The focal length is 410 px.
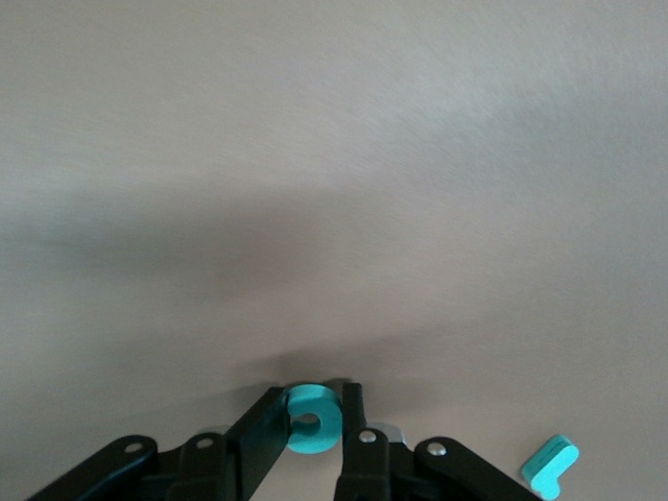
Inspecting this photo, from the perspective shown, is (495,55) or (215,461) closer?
(215,461)

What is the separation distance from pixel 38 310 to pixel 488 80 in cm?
18.6

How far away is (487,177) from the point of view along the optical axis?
15.5 centimetres

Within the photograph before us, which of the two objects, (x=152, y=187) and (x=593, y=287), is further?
(x=593, y=287)

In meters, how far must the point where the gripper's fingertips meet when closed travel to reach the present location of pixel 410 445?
0.048

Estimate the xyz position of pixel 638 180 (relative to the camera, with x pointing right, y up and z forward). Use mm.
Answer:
(122, 30, 162)

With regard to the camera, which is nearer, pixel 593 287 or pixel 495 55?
pixel 495 55

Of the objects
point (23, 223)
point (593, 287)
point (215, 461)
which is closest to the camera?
point (215, 461)

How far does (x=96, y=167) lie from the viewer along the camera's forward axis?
140mm

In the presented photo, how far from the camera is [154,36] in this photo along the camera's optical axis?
0.440ft

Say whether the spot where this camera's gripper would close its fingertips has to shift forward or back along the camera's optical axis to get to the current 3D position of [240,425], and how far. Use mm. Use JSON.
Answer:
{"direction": "back", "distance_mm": 38}

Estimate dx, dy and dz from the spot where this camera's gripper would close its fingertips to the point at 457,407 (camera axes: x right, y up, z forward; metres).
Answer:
(0.062, -0.003, 0.009)

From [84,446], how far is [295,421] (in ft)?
0.278

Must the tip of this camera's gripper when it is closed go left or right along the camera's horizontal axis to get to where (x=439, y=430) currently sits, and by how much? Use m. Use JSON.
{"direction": "right", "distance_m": 0.055}

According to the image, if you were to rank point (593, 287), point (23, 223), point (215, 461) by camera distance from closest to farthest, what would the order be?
point (215, 461) → point (23, 223) → point (593, 287)

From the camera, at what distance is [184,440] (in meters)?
0.163

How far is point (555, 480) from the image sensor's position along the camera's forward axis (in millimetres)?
176

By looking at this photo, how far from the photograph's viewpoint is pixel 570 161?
157 mm

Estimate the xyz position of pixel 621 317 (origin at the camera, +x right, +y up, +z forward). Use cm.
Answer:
(12.3, -2.7, 17.3)

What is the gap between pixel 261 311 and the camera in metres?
0.156

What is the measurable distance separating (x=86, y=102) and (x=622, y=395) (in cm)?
24.7

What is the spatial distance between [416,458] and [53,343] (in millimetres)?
136

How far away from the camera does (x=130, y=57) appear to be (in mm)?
134

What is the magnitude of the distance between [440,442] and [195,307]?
0.321ft

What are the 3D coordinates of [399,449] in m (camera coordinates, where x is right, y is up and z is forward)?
(0.018, -0.058, 0.120)

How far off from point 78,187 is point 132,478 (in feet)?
0.321

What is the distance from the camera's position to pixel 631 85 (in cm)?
15.4
